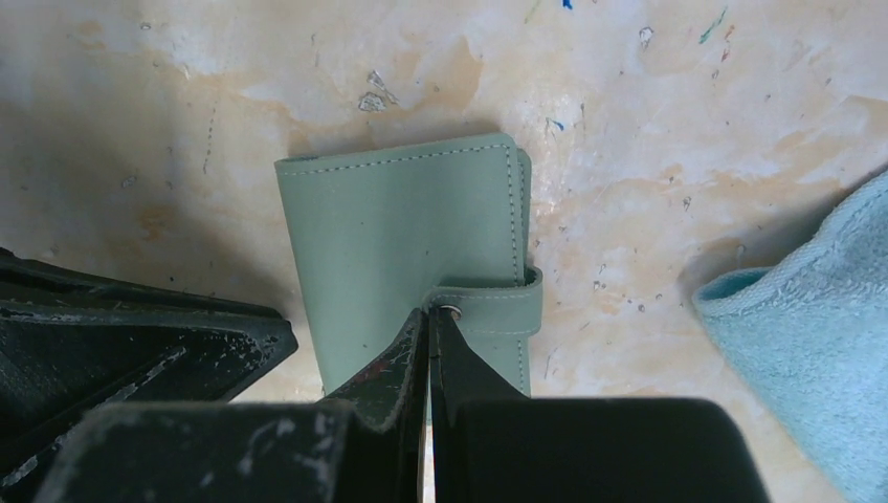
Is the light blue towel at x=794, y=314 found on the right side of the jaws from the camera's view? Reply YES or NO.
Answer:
YES
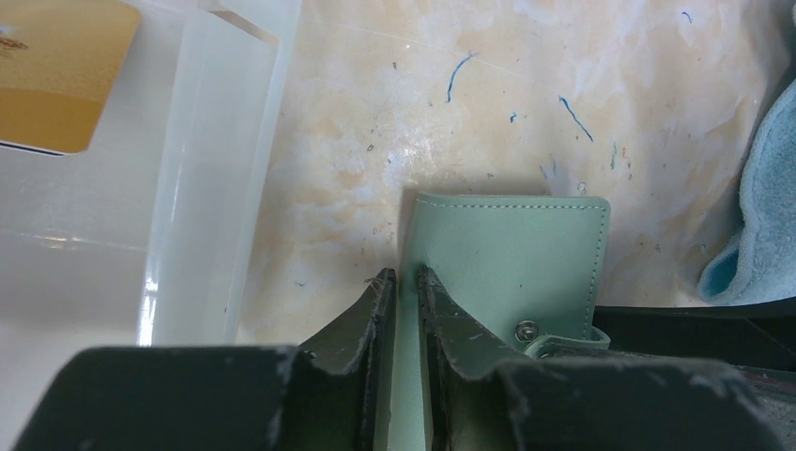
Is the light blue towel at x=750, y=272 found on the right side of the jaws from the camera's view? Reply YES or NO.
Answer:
YES
